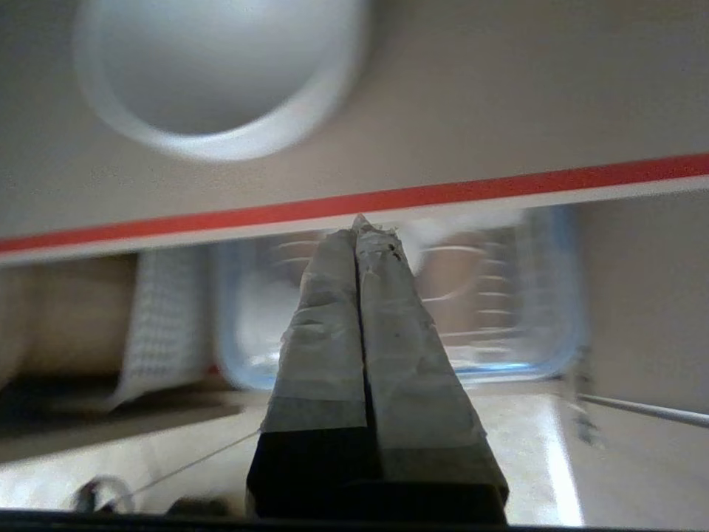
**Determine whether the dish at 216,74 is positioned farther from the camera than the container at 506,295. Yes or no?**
no

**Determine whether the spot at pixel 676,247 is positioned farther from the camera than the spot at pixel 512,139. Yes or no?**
yes

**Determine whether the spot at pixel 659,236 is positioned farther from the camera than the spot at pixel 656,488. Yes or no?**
no

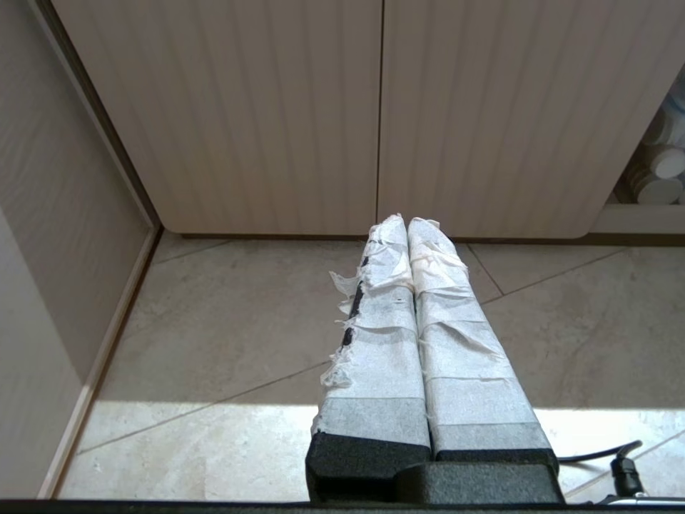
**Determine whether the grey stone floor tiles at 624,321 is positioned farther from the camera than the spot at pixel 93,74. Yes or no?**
yes

